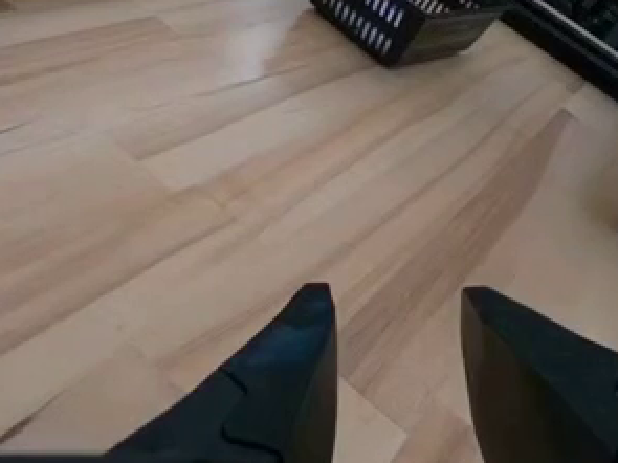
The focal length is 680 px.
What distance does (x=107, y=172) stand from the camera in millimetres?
293

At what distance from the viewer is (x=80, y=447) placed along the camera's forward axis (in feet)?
0.67

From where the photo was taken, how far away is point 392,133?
16.50 inches

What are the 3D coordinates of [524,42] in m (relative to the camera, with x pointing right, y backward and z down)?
(0.218, -0.666, -0.191)

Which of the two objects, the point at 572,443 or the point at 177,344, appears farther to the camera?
the point at 177,344

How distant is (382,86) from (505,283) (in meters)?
0.18

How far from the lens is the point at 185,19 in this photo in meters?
0.42

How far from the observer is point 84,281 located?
24.8 centimetres

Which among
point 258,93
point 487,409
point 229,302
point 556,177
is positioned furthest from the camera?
point 556,177

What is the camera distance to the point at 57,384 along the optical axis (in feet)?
0.71

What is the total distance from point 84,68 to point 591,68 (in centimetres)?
52.8

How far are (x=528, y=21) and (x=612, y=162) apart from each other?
0.742 feet

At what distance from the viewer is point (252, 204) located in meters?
0.32

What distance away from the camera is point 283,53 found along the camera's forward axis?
1.433 ft

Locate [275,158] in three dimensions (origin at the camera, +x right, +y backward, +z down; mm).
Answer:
(-17, -350, -38)

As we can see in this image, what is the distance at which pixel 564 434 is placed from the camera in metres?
0.07

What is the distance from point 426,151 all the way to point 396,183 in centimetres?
5.2

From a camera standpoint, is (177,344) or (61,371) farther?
(177,344)

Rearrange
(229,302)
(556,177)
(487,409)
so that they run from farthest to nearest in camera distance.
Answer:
1. (556,177)
2. (229,302)
3. (487,409)

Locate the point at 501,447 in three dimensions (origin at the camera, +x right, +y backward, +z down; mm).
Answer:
(25, -88, 28)

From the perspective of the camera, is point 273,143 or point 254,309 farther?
point 273,143

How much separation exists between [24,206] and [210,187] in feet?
0.27

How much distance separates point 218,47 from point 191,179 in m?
0.13
